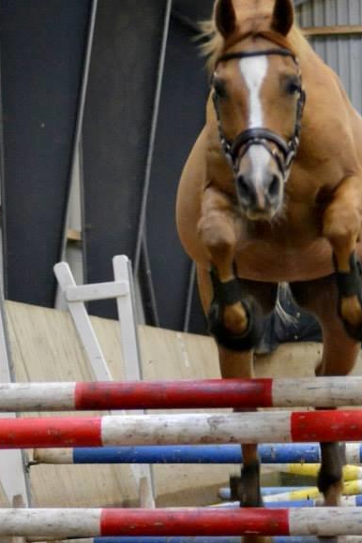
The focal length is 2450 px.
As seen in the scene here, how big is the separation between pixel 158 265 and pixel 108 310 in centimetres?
300

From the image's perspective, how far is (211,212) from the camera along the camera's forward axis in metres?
7.80

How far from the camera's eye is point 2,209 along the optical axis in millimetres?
20171

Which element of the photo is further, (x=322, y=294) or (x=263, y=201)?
(x=322, y=294)

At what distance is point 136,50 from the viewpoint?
24714 mm

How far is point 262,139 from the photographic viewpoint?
278 inches

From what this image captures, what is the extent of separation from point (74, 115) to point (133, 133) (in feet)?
11.4

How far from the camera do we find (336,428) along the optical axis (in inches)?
287

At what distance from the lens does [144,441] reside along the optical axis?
7.54 meters

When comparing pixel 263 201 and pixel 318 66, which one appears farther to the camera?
pixel 318 66

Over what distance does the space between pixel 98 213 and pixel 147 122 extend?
4.72 ft

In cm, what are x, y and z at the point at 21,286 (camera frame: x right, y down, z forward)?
(-137, 12, 2108)

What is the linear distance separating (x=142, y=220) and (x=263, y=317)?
16467 millimetres

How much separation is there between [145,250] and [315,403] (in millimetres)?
19375

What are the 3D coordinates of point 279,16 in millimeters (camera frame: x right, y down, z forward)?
(314, -812, 7780)

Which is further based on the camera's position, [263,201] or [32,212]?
[32,212]

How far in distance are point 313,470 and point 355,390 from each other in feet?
29.7

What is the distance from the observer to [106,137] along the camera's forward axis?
24.1 metres

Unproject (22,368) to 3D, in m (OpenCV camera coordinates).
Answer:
(-1.04, 0.64, 16.10)

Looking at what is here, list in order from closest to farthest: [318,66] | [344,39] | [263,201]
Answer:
1. [263,201]
2. [318,66]
3. [344,39]

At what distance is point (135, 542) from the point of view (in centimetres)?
1210

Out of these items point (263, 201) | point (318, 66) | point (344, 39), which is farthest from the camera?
point (344, 39)

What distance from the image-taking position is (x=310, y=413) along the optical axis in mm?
7330
